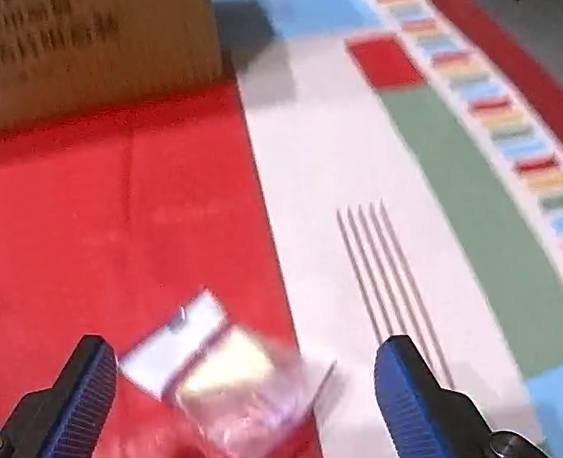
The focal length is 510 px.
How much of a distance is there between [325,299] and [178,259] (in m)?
0.060

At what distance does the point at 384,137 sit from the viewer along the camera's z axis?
0.787 ft

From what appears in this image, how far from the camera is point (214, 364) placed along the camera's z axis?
0.513ft

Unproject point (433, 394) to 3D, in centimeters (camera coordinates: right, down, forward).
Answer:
(2.9, 3.2, 9.2)

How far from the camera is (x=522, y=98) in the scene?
9.96 inches

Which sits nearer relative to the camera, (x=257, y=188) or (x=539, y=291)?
(x=539, y=291)

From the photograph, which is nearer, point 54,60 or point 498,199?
point 498,199

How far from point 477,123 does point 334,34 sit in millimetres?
120

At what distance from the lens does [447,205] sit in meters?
0.207

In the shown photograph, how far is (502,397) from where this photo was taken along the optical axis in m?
0.151

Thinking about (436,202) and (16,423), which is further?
(436,202)

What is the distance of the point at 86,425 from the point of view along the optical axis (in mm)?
93

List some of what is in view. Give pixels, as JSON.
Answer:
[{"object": "clear plastic snack packet", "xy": [238, 380]}]

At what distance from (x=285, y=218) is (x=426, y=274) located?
0.203ft

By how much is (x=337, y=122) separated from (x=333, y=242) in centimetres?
7.7

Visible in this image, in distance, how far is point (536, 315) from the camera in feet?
0.555

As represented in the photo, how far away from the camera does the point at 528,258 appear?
0.610 ft

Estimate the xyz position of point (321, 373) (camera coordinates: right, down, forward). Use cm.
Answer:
(1.3, 4.5, 15.3)
